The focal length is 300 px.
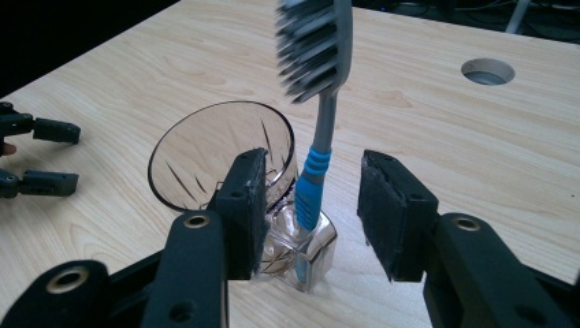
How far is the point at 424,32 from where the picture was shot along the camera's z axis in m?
0.379

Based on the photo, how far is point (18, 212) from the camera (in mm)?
283

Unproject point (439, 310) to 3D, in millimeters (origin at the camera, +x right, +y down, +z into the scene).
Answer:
(33, 33, 65)

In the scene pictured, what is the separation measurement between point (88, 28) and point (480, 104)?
2.259 ft

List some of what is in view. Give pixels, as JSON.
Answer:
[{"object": "clear cut-glass tumbler", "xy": [205, 149]}, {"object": "grey toothbrush", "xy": [322, 116]}]

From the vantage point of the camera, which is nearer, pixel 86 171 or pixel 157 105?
pixel 86 171

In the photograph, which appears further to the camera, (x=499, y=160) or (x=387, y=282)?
(x=499, y=160)

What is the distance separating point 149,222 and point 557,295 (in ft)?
0.859

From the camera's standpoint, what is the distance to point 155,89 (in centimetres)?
38.6

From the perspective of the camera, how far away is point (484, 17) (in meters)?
1.571

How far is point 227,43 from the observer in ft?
1.434

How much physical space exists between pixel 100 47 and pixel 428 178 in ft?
1.777

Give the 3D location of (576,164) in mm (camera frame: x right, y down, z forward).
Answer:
(224, 1, 230)

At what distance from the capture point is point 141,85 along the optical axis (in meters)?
0.398

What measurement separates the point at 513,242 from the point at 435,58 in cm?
22.7

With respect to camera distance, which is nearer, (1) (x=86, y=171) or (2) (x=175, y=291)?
(2) (x=175, y=291)

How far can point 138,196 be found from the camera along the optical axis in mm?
275

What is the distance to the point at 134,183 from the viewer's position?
286mm
